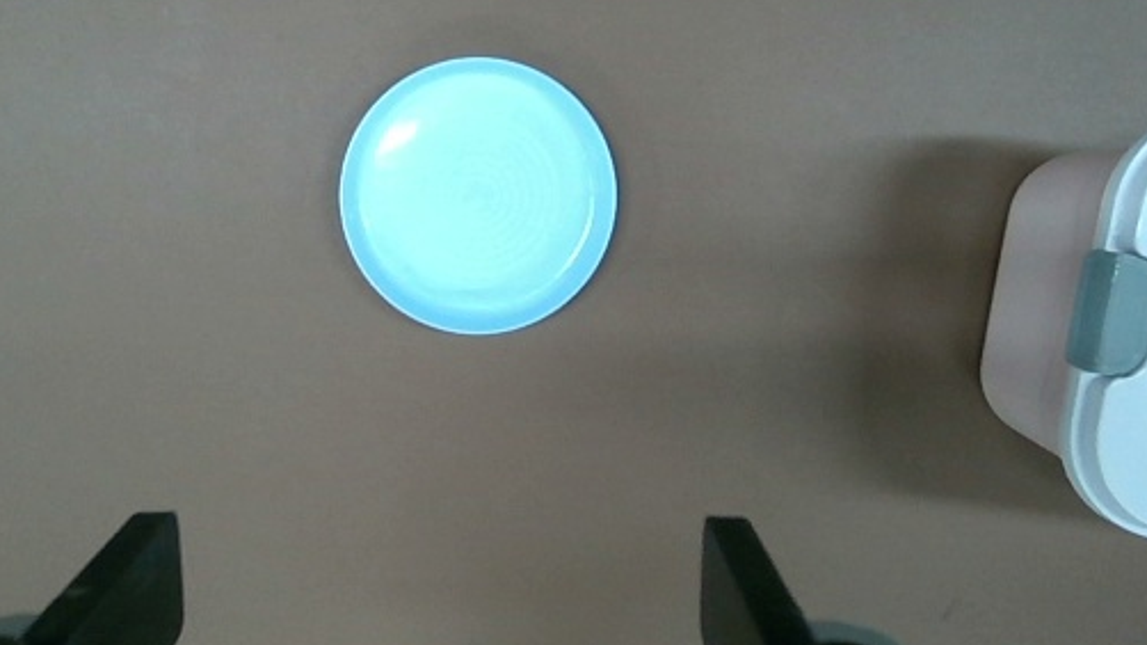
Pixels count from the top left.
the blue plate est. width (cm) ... 18
